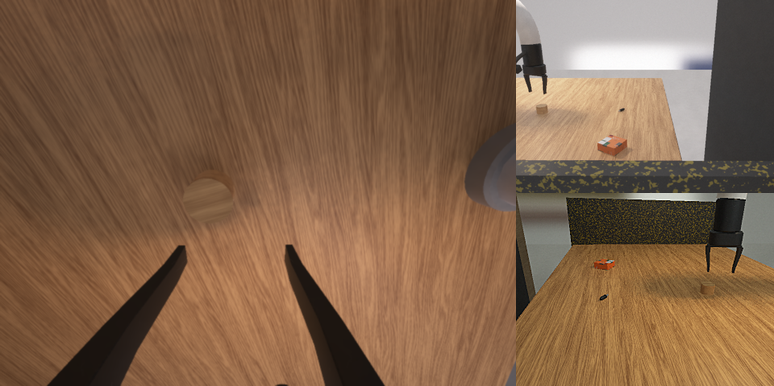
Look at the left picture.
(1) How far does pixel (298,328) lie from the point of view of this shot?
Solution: 269 mm.
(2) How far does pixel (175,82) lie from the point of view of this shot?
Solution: 150 mm.
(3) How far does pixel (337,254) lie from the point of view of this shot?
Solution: 224 mm.
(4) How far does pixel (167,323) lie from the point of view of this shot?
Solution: 249 mm.
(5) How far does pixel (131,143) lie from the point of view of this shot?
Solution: 165 mm.
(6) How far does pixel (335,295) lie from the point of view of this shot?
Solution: 250 mm.
